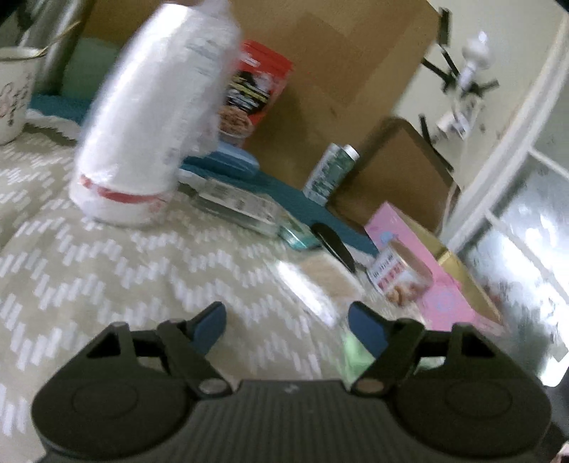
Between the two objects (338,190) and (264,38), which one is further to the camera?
(338,190)

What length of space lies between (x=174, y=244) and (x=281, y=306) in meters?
0.093

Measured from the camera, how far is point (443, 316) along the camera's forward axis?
0.310m

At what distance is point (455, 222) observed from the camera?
2.339 feet

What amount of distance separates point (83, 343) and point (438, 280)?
15.49 inches

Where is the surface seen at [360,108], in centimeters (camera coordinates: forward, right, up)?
(47.7, 14.0, 27.9)

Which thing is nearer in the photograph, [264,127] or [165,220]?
[165,220]

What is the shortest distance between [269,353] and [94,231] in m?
0.142

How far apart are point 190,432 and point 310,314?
175mm

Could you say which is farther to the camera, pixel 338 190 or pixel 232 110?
pixel 338 190

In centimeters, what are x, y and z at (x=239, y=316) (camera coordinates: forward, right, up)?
(16.8, -3.4, -4.6)

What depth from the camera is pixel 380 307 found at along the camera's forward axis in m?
0.293

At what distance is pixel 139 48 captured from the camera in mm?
106

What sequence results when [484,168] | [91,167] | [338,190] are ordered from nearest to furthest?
[91,167] < [338,190] < [484,168]

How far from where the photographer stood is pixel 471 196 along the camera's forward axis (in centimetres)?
66.7

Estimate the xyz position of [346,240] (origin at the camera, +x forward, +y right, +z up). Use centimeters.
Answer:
(41.0, 8.5, 0.8)

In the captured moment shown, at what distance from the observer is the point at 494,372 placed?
5.3cm

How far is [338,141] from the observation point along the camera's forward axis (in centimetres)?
51.6

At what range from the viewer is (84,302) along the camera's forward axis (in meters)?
0.105

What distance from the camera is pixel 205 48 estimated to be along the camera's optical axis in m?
0.122

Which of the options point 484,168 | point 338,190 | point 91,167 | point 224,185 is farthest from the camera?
point 484,168

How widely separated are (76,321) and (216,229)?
0.150m

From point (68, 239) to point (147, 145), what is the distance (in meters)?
0.078
